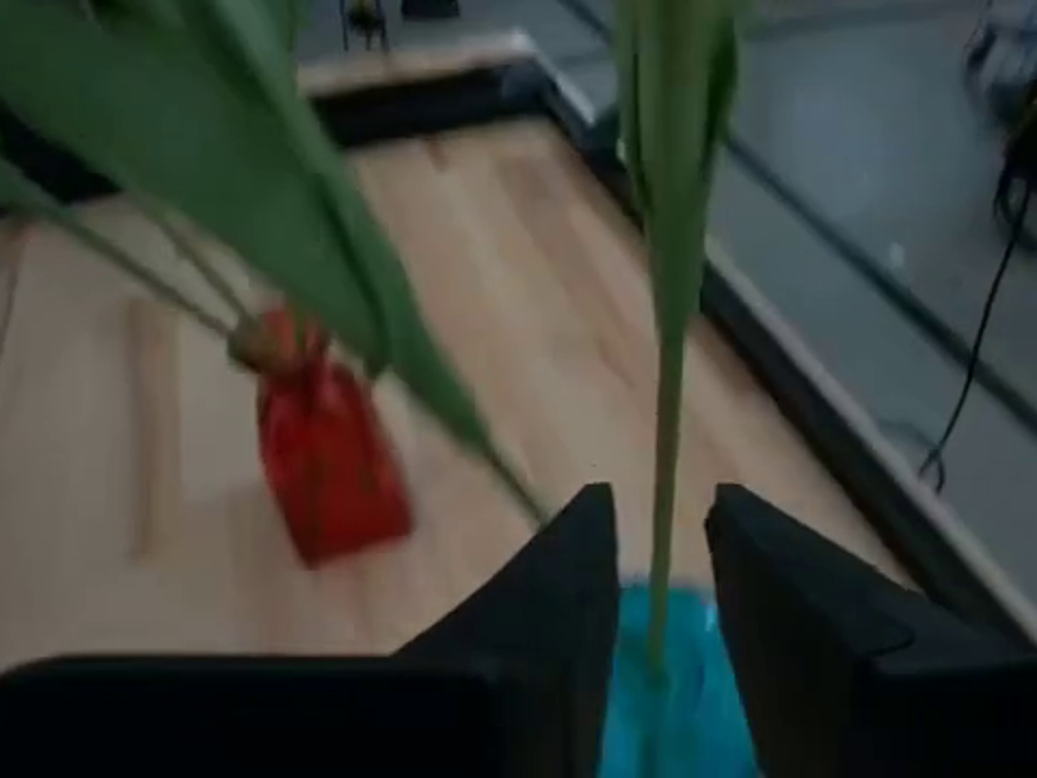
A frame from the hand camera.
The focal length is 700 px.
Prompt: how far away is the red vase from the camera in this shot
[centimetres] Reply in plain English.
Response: Roughly 27.8 cm from the viewpoint.

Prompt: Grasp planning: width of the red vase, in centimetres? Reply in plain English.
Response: 4.4 cm

